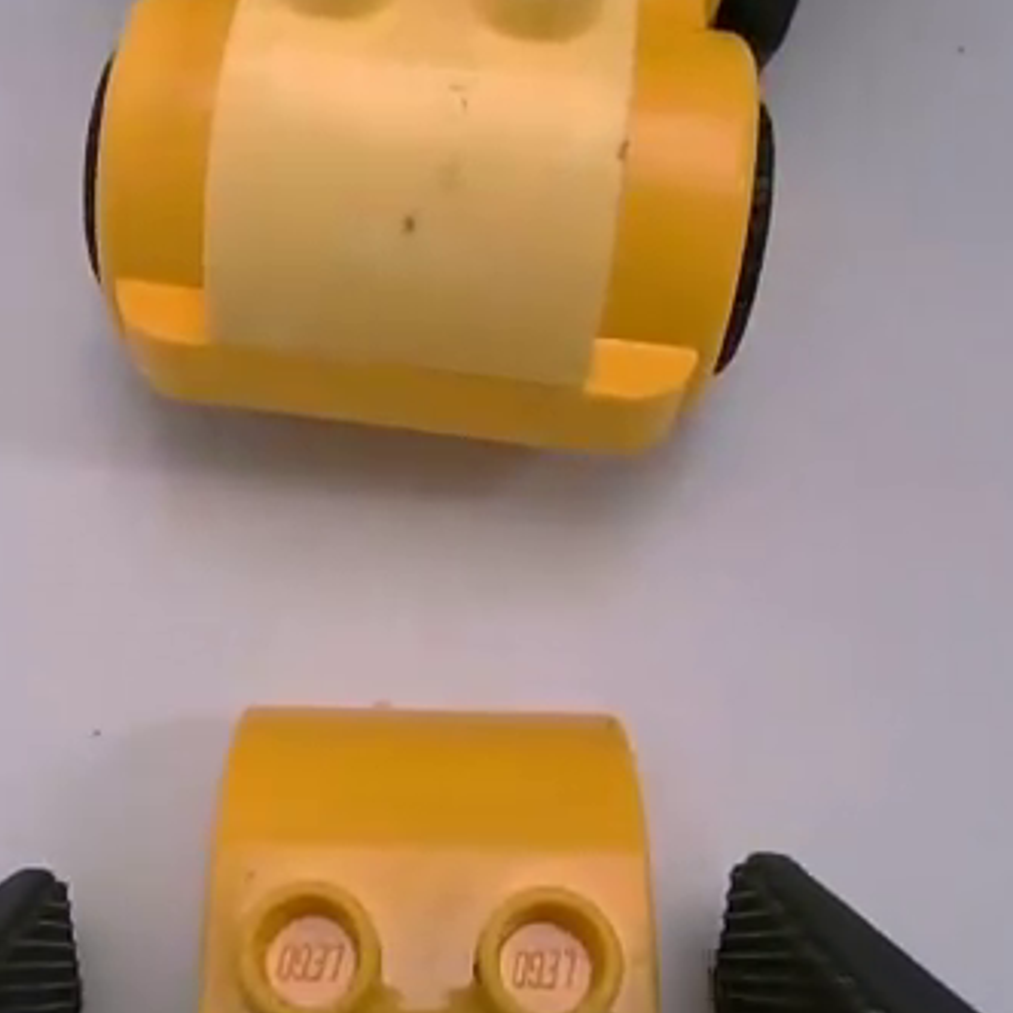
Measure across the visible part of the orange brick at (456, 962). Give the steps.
Physical size ≈ 3.1 cm
Endpoints: (202, 962), (657, 962)
Size in the image = 657 − 202 = 455 px
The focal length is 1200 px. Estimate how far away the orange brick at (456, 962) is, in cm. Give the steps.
Distance = focal length × physical size ÷ size in the image = 1200 × 3.1 ÷ 455 = 8.2 cm
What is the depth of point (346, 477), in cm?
12.5
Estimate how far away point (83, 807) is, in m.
0.108
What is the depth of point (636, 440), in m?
0.109
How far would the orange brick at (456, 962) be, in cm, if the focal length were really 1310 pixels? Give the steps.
Distance = focal length × physical size ÷ size in the image = 1310 × 3.1 ÷ 455 = 8.9 cm
